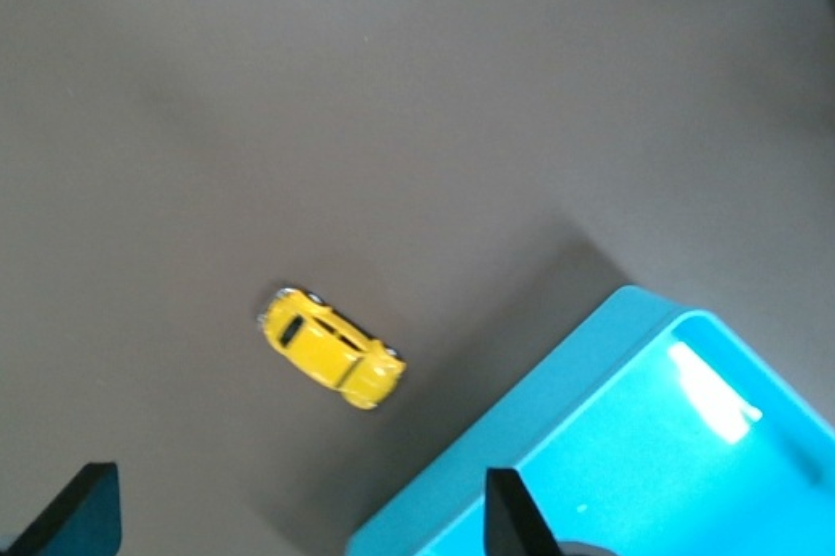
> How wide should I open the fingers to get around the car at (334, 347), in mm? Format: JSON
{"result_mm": 49}
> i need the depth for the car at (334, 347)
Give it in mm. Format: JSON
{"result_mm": 437}
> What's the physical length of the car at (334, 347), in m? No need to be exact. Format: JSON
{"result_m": 0.11}
